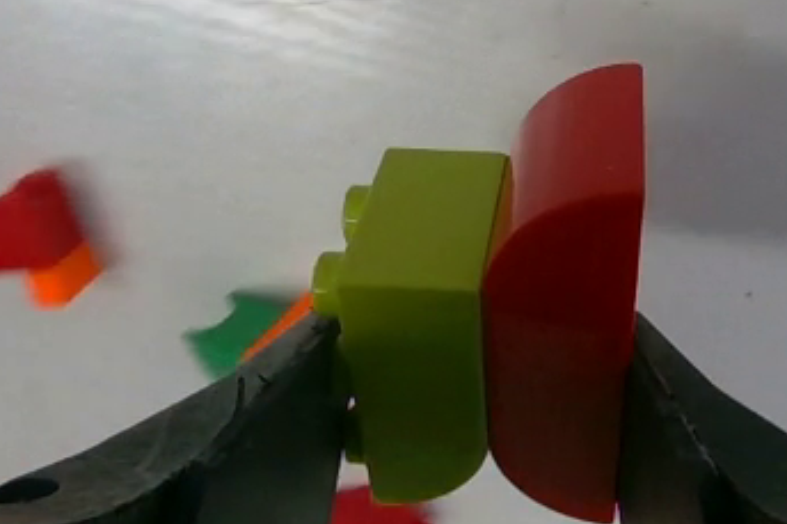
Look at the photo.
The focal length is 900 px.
- the red block near (561, 282) - width: 19 millimeters
- the red block near (561, 282) max extent: 66 millimeters
- the red block near (561, 282) depth: 113 millimeters
